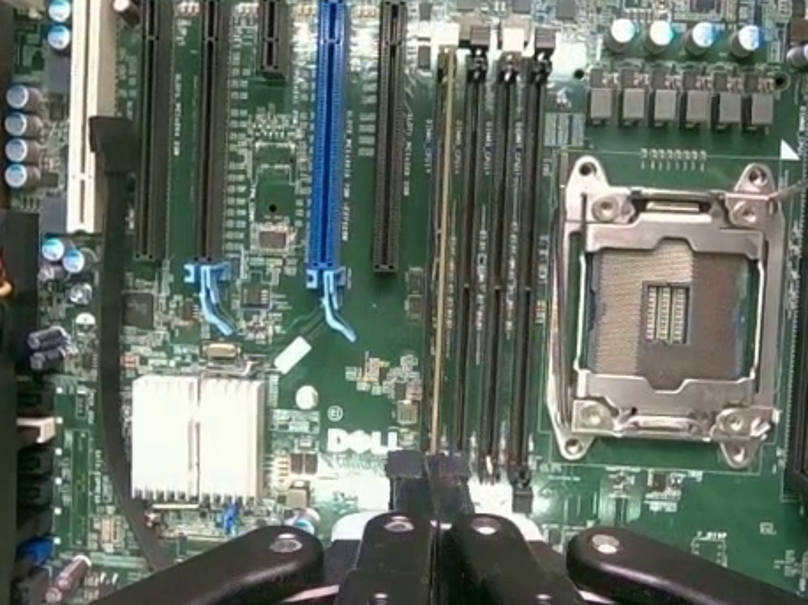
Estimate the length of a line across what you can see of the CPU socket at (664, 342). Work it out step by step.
Actual size ≈ 8.2 cm
Edge pixels: (660, 438), (671, 192)
Size in pixels = √((671 - 660)² + (438 - 192)²) = 246 px
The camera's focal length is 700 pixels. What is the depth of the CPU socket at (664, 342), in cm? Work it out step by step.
Distance = focal length · actual size / size in pixels = 700 · 8.2 / 246 = 23.3 cm
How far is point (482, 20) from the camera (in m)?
0.23
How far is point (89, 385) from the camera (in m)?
0.25
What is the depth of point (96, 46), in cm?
22.6
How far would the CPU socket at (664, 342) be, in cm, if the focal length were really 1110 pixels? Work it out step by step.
Distance = focal length · actual size / size in pixels = 1110 · 8.2 / 246 = 37.0 cm
